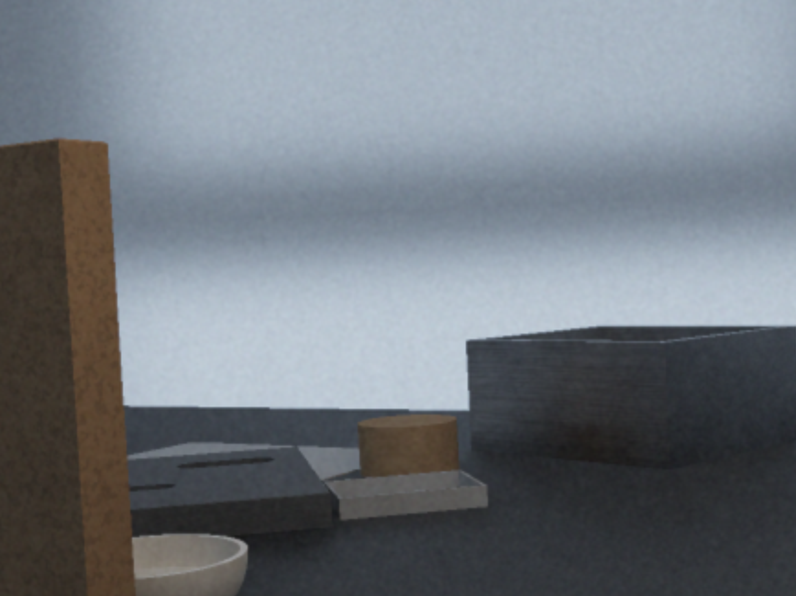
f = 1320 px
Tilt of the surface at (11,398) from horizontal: 90°
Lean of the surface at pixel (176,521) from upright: 0°
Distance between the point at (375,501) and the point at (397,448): 11.4 centimetres
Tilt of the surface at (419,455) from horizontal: 90°
